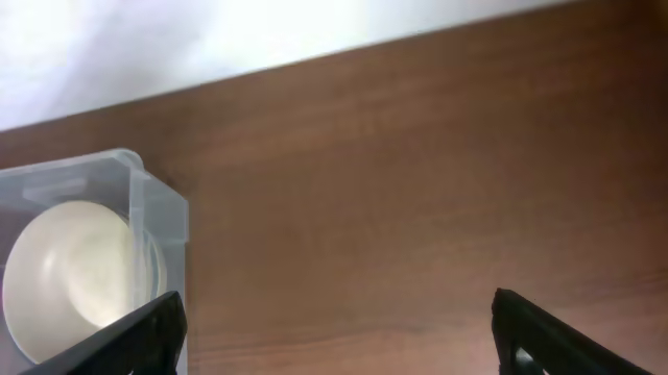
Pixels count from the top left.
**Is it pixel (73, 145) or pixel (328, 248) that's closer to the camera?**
Pixel (328, 248).

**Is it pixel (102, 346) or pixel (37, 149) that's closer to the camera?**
Pixel (102, 346).

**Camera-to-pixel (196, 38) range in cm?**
45.7 cm.

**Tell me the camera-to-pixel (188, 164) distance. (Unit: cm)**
51.6 cm.

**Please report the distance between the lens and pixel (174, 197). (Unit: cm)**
48.1 cm.

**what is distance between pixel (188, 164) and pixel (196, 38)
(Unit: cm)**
18.1 cm.

